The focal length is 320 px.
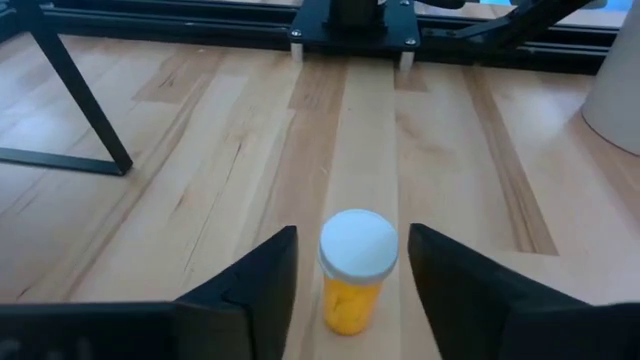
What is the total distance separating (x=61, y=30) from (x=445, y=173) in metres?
0.426

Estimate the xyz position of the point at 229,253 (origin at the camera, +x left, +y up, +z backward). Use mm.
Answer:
(50, -38, -172)

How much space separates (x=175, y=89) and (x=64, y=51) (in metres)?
0.123

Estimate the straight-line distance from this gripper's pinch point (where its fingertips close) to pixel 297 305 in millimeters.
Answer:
63

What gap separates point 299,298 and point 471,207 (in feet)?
0.383

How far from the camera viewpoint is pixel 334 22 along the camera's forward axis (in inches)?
12.43

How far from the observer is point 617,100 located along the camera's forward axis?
9.26 inches

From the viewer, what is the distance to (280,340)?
8.3 centimetres

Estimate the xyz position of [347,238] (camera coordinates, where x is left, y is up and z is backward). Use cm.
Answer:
(-0.8, -1.8, -10.6)

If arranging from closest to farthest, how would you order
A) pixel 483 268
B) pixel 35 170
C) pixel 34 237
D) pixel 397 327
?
1. pixel 483 268
2. pixel 397 327
3. pixel 34 237
4. pixel 35 170

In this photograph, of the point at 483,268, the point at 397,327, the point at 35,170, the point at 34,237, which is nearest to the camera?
the point at 483,268

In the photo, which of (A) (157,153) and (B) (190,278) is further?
(A) (157,153)

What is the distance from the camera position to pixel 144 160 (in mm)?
220

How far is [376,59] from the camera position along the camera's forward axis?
1.066 feet

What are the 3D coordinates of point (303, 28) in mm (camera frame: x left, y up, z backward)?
(19, 150, -312)

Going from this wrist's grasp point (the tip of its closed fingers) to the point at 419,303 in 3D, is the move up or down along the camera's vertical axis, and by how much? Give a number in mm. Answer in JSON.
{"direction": "down", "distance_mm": 39}

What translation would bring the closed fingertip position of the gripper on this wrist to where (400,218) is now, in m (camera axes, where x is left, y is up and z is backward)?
(-0.035, -0.002, -0.080)

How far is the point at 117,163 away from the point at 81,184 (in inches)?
1.05

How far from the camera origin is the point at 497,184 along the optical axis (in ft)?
0.689

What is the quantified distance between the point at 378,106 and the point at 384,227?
0.179 m

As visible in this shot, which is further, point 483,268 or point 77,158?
point 77,158

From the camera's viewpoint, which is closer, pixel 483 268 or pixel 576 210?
pixel 483 268

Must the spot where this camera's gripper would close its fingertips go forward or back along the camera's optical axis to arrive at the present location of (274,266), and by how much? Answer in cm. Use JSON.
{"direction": "back", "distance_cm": 3.5}

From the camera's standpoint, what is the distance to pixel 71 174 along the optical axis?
0.689ft

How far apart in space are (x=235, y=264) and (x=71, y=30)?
0.419 m

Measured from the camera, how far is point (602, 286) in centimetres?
16.2

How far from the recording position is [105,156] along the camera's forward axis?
0.222 meters
